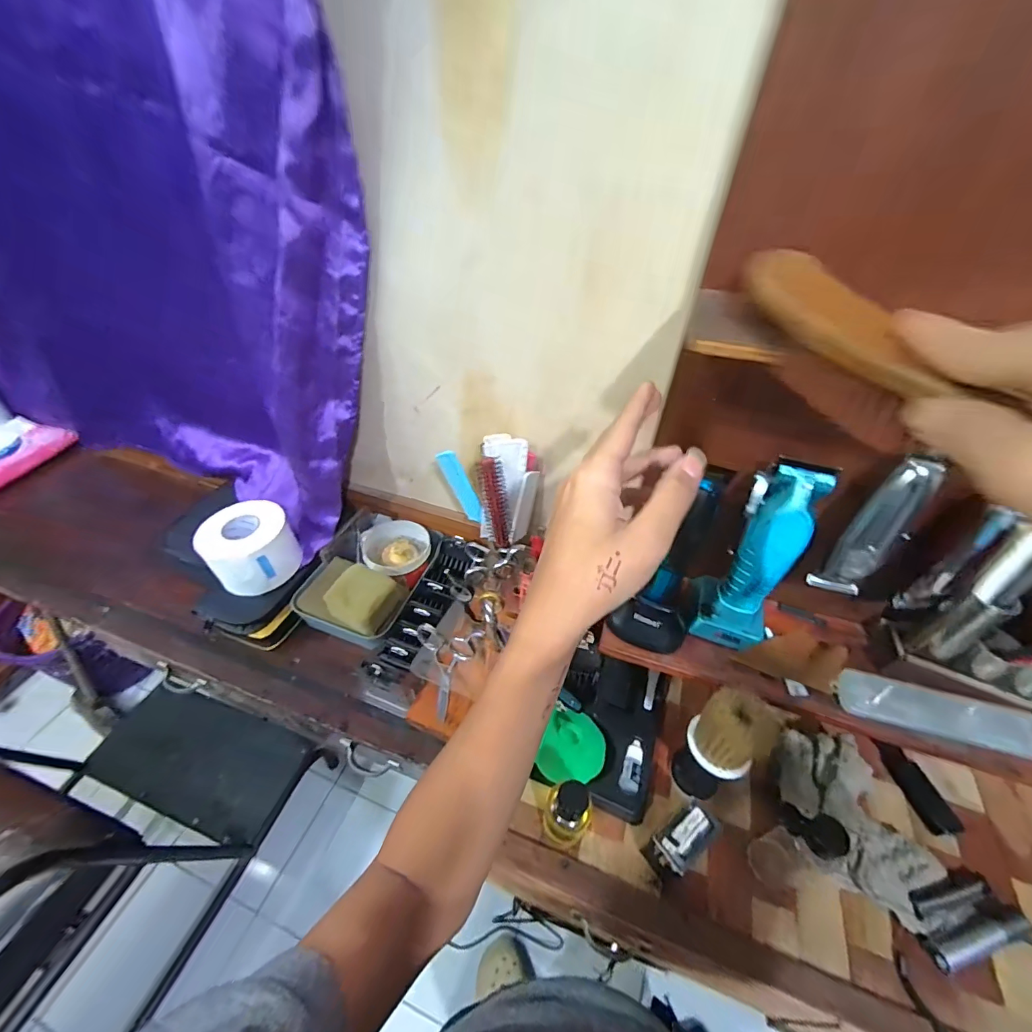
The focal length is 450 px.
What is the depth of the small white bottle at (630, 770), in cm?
45.8
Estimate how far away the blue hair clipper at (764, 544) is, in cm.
40.5
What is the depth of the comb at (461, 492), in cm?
50.1
